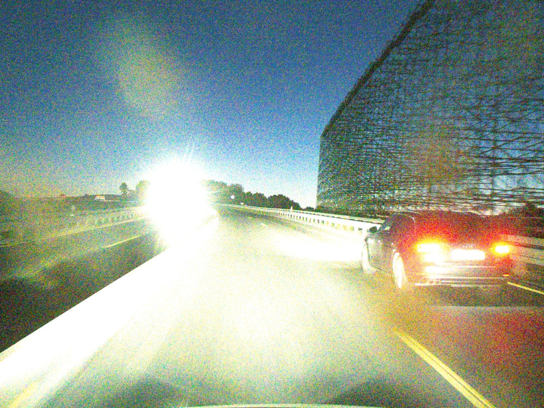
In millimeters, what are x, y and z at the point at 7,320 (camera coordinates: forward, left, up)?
(6942, 3376, -1412)

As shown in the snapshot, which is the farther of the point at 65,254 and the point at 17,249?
the point at 17,249

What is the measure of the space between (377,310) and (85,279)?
5892mm

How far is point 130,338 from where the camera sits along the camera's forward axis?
243 inches

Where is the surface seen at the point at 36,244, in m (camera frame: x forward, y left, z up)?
(18.99, 8.20, -1.36)

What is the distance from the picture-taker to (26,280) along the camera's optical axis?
34.5 feet

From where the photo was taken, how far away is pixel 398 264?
1000 centimetres

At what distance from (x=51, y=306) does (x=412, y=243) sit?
5691 mm

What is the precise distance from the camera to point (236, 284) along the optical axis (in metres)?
10.3

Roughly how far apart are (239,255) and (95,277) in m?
5.68

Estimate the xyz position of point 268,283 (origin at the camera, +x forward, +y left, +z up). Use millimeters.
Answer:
(10546, 66, -1454)

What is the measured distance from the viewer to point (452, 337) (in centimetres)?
671

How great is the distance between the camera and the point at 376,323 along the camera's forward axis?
7187 millimetres

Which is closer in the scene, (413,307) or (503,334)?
(503,334)

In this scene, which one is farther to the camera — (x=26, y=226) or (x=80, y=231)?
(x=80, y=231)

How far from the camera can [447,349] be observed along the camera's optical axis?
5920 millimetres

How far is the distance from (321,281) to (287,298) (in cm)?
214

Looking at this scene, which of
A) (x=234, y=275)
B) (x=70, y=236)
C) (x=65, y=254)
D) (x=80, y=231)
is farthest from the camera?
(x=80, y=231)

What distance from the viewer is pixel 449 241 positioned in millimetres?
8175

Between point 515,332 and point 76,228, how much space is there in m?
25.2

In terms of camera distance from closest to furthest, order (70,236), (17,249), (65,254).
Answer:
(65,254)
(17,249)
(70,236)

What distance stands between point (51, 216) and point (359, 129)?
45.5 metres

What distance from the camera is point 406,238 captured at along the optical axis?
9.60m
